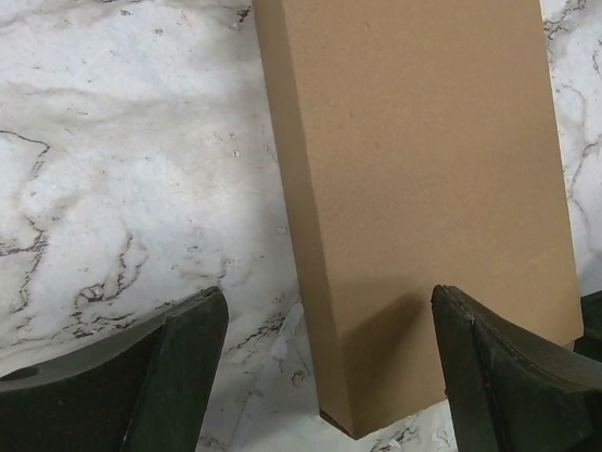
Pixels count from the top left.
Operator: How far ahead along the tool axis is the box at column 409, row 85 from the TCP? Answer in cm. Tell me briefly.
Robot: About 6.2 centimeters, forward only.
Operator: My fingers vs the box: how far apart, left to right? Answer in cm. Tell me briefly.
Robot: Roughly 2.9 centimeters to the right for the box.
